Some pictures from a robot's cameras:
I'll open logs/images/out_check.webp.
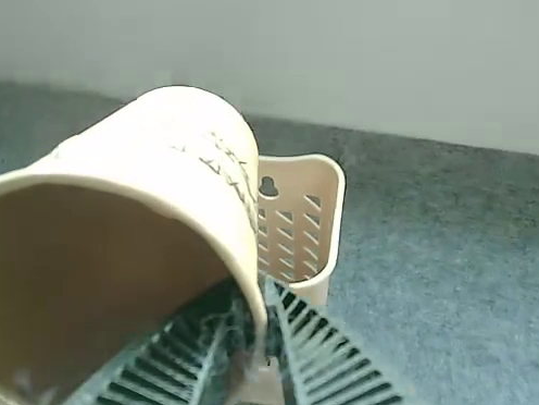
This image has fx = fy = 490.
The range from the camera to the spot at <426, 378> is 32.8 centimetres.
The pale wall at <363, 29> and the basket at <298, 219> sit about 20.6 centimetres from each other.
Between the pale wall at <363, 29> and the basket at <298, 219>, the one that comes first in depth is the basket.
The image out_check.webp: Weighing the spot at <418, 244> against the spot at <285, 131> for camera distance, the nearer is the spot at <418, 244>.
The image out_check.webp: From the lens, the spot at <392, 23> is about 39.3 centimetres away.
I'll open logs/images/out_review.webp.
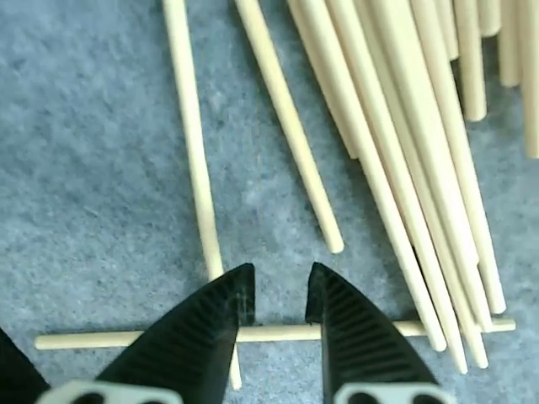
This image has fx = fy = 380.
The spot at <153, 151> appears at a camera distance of 12.6 centimetres.
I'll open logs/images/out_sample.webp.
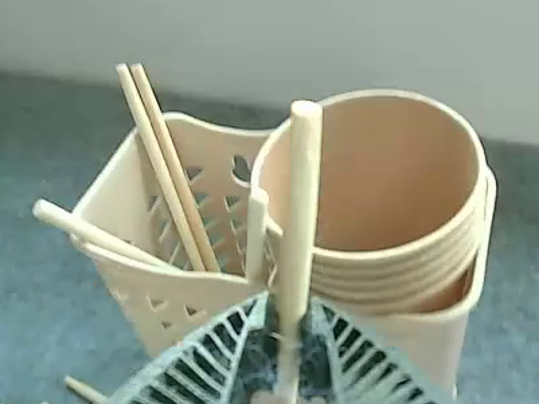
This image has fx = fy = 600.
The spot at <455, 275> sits 18.5 centimetres from the camera.
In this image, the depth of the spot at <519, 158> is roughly 43.7 centimetres.
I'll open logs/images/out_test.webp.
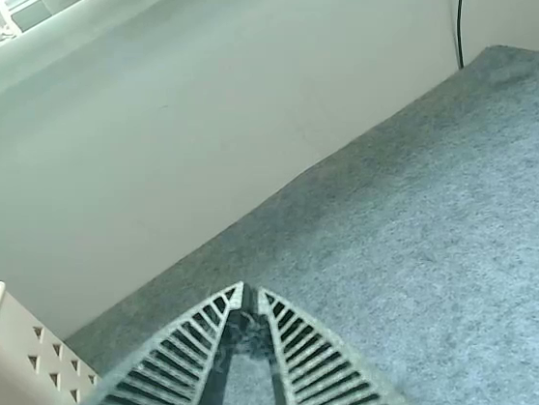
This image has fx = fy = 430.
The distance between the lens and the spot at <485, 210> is 34.3 centimetres.
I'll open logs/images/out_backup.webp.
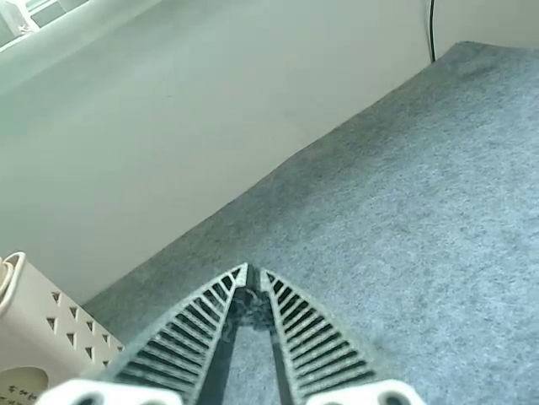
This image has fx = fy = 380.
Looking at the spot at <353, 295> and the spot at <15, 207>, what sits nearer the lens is the spot at <353, 295>.
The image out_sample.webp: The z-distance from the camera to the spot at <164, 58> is 53.0 centimetres.
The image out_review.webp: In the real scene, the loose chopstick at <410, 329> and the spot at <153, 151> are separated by 11.7 centimetres, point to point.
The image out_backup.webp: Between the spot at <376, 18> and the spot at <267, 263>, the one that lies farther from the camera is the spot at <376, 18>.
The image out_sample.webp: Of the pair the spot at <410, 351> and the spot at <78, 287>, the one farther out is the spot at <78, 287>.
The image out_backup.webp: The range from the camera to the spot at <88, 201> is 44.5 centimetres.
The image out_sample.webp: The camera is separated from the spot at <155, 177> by 27.3 centimetres.
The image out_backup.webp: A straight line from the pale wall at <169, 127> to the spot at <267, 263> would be 20.3 centimetres long.
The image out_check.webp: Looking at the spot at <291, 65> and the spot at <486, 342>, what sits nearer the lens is the spot at <486, 342>.
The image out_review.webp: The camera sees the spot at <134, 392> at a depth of 7.0 centimetres.
